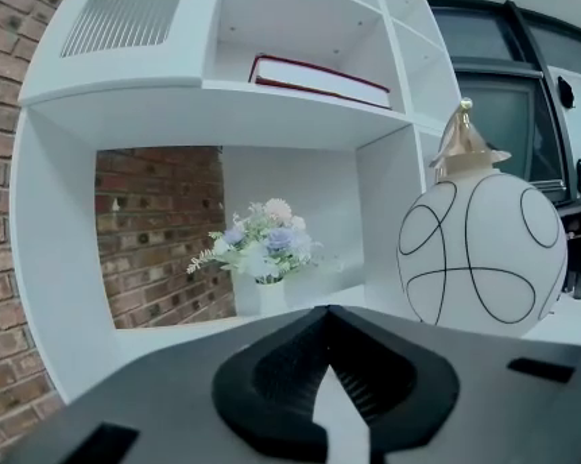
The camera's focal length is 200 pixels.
Prompt: Find the distance between the spot at (390, 242) and the spot at (173, 111).
[1] 248 centimeters
[2] 52 centimeters
[3] 114 centimeters
Response: 2

Prompt: how far away is the spot at (262, 107) from the camera in this shot
[1] 54 centimeters
[2] 29 centimeters
Response: 2

Prompt: How far would I have to move to get from the spot at (322, 11) to the spot at (262, 107) in a straight line?
[1] 35 centimeters
[2] 57 centimeters
[3] 13 centimeters
[4] 21 centimeters
Response: 1

Prompt: Give me the depth of the spot at (173, 111).
[1] 16 centimeters
[2] 45 centimeters
[3] 75 centimeters
[4] 27 centimeters
Response: 4

Prompt: hey which is further back, the spot at (308, 274) or the spot at (322, 11)
[1] the spot at (322, 11)
[2] the spot at (308, 274)
Response: 2

Prompt: How much distance separates the camera from the spot at (182, 64)?
[1] 42 centimeters
[2] 20 centimeters
Response: 2

Prompt: How far does the spot at (398, 47) lie from the point of view of this shot?
[1] 15 centimeters
[2] 7 centimeters
[3] 32 centimeters
Response: 3

